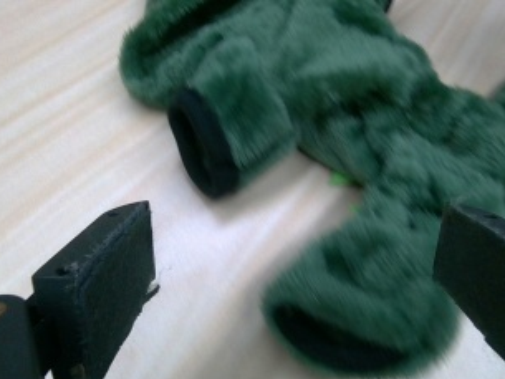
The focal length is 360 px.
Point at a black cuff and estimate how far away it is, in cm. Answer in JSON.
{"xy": [201, 139], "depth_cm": 15.0}
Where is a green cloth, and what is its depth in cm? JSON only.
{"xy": [278, 76], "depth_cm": 16.5}
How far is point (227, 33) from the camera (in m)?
0.178
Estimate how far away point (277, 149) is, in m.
0.163
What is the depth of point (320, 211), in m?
0.176
